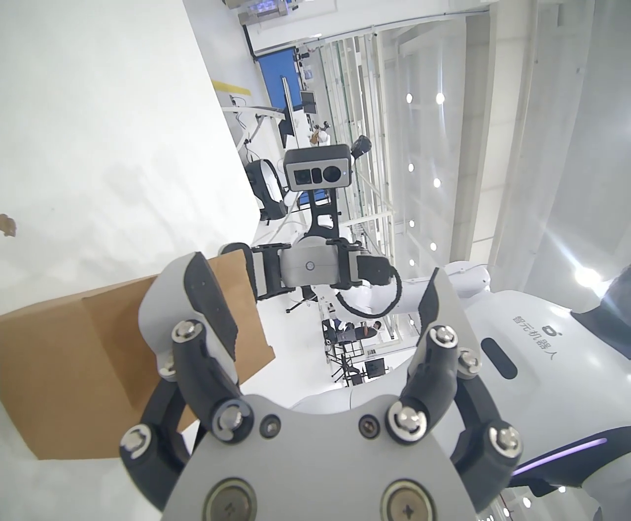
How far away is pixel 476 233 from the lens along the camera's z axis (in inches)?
198.51

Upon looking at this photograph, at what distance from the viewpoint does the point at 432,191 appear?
566.6 cm

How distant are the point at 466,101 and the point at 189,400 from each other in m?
5.858

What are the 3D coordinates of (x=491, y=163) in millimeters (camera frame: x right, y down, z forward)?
(3150, -1814, 4231)

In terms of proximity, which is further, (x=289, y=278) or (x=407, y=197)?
(x=407, y=197)

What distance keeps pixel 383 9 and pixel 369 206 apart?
402.9 cm

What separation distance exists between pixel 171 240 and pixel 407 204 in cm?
692.2

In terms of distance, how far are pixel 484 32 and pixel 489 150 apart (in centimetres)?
190.2

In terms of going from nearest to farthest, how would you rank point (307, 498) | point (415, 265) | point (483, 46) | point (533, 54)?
point (307, 498), point (533, 54), point (483, 46), point (415, 265)

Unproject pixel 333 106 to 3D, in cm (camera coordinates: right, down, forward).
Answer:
(29.8, -394.4, 593.0)

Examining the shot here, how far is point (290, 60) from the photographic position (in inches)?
168.72

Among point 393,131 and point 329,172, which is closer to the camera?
point 329,172

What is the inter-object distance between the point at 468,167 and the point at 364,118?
2.823 metres

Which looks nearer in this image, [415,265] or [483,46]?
[483,46]

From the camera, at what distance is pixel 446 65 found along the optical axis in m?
4.197

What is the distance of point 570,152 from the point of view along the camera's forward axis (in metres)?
3.163

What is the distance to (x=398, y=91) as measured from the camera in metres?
5.351

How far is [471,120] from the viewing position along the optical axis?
431.8cm

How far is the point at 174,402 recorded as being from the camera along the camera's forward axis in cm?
7.4

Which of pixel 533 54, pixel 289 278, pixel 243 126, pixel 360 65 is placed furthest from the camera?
pixel 360 65

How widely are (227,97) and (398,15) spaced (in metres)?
3.586

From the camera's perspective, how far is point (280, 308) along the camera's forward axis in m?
3.007

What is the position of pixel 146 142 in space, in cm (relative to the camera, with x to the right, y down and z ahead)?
(-20.8, -14.0, 26.8)
